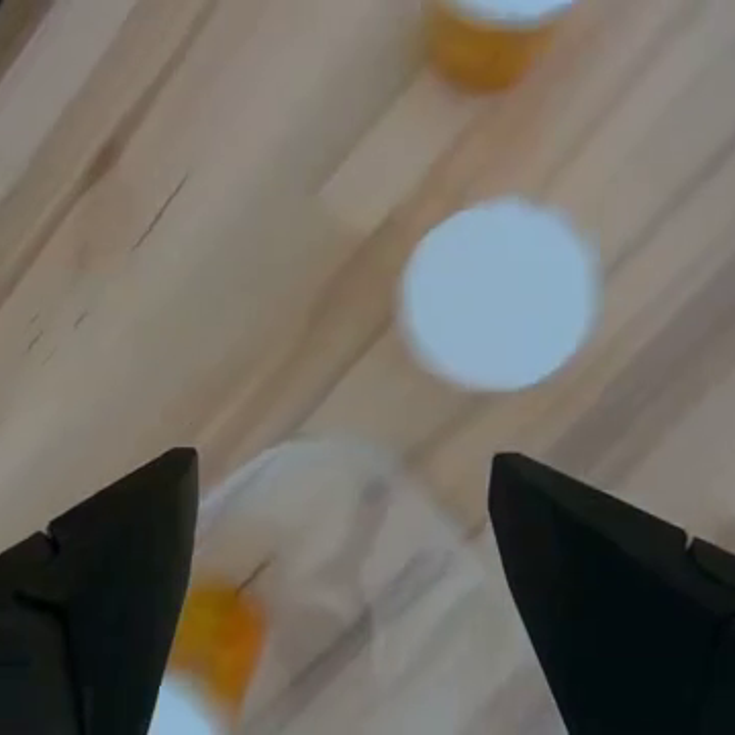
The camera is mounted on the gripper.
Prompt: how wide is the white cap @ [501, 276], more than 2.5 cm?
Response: yes

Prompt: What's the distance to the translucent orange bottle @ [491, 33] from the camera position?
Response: approx. 16.2 cm

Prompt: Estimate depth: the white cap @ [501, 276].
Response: approx. 15.3 cm

